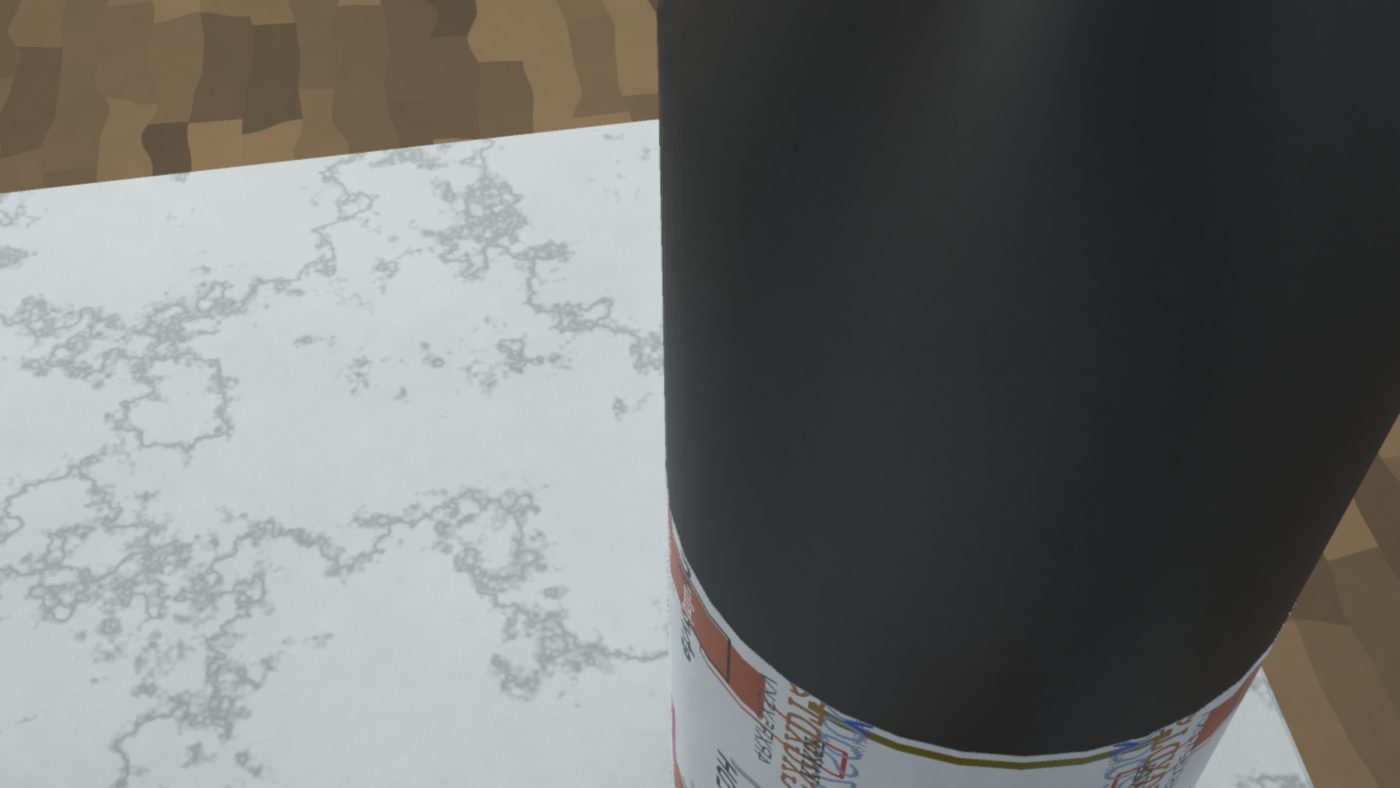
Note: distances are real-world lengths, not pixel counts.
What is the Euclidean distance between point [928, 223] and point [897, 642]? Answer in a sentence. Measured in 3D, the distance from point [928, 223] to point [897, 642] is 0.062m.
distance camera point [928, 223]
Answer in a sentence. The distance from the camera to point [928, 223] is 0.140m.
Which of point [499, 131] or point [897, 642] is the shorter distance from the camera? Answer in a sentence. Between point [499, 131] and point [897, 642], the one that comes first in depth is point [897, 642].
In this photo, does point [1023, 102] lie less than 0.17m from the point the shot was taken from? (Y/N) Y
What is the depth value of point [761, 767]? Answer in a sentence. The depth of point [761, 767] is 0.230m.
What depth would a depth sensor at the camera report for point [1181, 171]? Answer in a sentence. Seen from the camera, point [1181, 171] lies at a depth of 0.133m.
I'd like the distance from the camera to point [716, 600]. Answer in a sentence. The distance between the lens and point [716, 600] is 0.211m.
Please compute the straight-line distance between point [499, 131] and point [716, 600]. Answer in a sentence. Going straight from point [499, 131] to point [716, 600] covers 1.269m.
